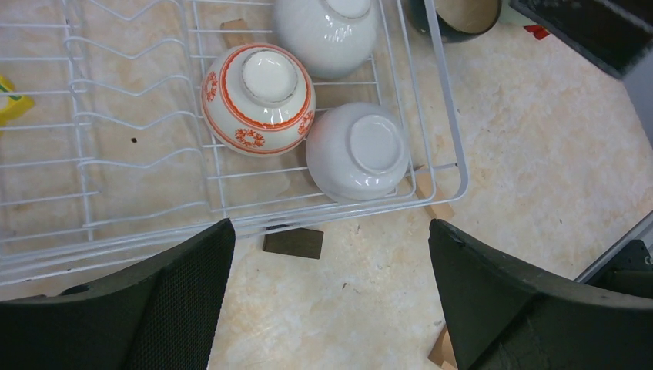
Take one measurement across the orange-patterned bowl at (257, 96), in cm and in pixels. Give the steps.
Real size ≈ 10.4 cm
Opposite edges: (201, 99), (315, 99)
Size in the image = 315 − 201 = 114 px
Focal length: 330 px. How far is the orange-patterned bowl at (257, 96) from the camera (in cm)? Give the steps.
Depth = focal length × real size ÷ size in the image = 330 × 10.4 ÷ 114 = 30.1 cm
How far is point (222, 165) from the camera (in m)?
0.344
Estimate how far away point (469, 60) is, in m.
0.477
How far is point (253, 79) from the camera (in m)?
0.276
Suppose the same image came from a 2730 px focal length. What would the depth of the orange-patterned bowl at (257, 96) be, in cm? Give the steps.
Depth = focal length × real size ÷ size in the image = 2730 × 10.4 ÷ 114 = 249.1 cm
